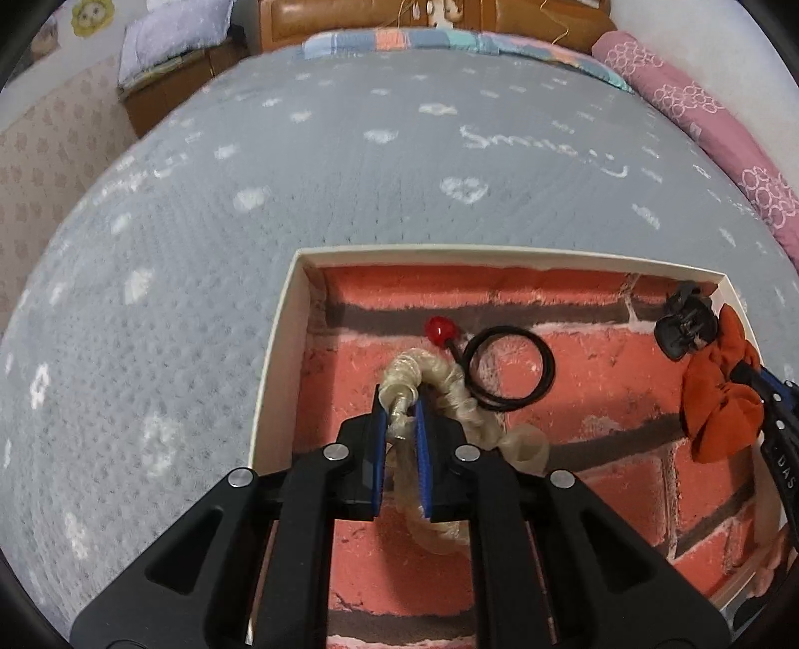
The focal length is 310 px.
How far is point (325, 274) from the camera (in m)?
0.164
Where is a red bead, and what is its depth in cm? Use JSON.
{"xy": [439, 329], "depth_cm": 15.1}
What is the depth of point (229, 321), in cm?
17.0
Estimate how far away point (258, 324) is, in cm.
17.0
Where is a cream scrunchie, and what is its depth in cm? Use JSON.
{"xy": [450, 380], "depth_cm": 12.5}
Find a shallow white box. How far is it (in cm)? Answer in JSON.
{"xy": [279, 349], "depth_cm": 12.9}
